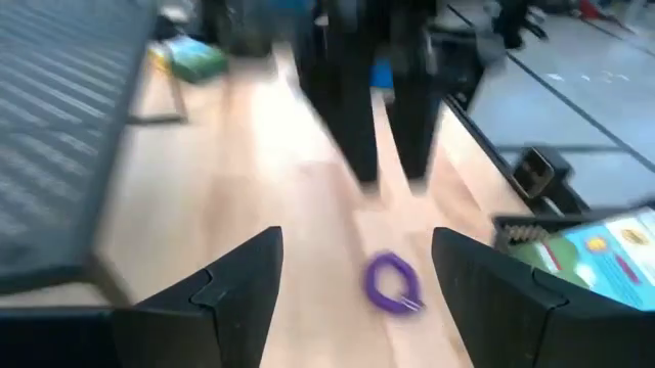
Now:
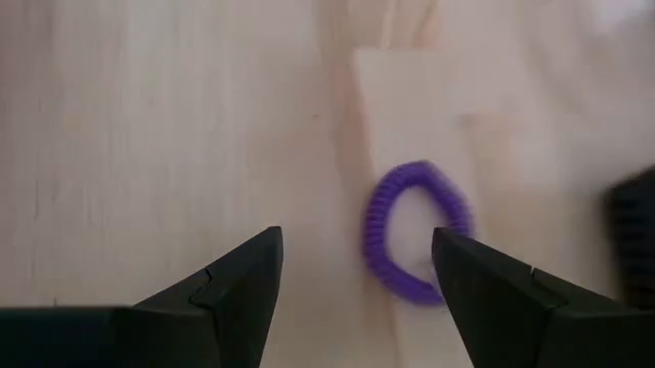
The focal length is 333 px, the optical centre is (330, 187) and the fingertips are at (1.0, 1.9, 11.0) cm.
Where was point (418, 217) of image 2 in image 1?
[391, 277]
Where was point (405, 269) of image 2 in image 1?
[389, 297]
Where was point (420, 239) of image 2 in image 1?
[393, 286]
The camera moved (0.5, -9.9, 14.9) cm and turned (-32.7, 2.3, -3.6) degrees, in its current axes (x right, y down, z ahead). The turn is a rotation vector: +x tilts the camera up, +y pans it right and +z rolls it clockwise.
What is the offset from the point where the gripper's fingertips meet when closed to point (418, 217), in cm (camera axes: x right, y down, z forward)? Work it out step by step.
Same point in image 1: (391, 277)
Lens distortion: small
With the camera's turn undone = (391, 277) rotated by (32.7, -2.3, 3.6) degrees = (378, 85)
Disparity in y = 85 - 217 = -132 px
Pixels from centre = 85 - 187 = -102 px
Depth = (focal length * move down - pixels from centre * move ahead) / disparity = (333 * (-9.9) - (-102) * 14.9) / (-132) = (-3296.7 - (-1519.8)) / (-132) = -1776.9 / (-132) = 13.5 cm
Right of the camera = (x - centre x) * depth / focal length = (418 - 330) * 13.5 / 333 = 3.6 cm
Down from the camera = (y - centre y) * depth / focal length = (217 - 187) * 13.5 / 333 = 1.2 cm
Offset = (right, down, depth) - fingertips = (3.6, 1.2, 13.5) - (1.0, 1.9, 11.0) = (2.6, -0.7, 2.5) cm
Would the fingertips close on that exact spot? no
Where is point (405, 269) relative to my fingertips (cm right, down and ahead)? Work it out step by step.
Same point in image 1: (389, 297)
Lens distortion: small
With the camera's turn undone = (389, 297) rotated by (32.7, -2.3, 3.6) degrees = (373, 104)
Disparity in y = 104 - 269 = -165 px
Pixels from centre = 104 - 187 = -83 px
Depth = (focal length * move down - pixels from centre * move ahead) / disparity = (333 * (-9.9) - (-83) * 14.9) / (-165) = (-3296.7 - (-1236.7)) / (-165) = -2060 / (-165) = 12.5 cm
Right of the camera = (x - centre x) * depth / focal length = (405 - 330) * 12.5 / 333 = 2.8 cm
Down from the camera = (y - centre y) * depth / focal length = (269 - 187) * 12.5 / 333 = 3.1 cm
Offset = (right, down, depth) - fingertips = (2.8, 3.1, 12.5) - (1.0, 1.9, 11.0) = (1.8, 1.2, 1.5) cm
Would the fingertips close on that exact spot? maybe
